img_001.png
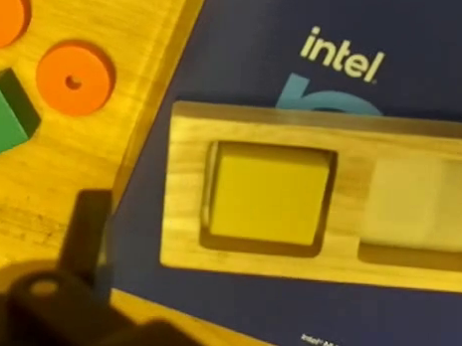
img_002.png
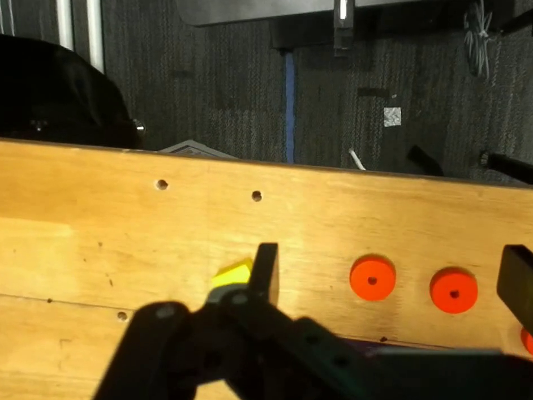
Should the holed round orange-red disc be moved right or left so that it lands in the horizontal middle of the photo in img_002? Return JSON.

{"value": "left"}

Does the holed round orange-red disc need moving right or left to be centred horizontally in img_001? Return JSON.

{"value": "right"}

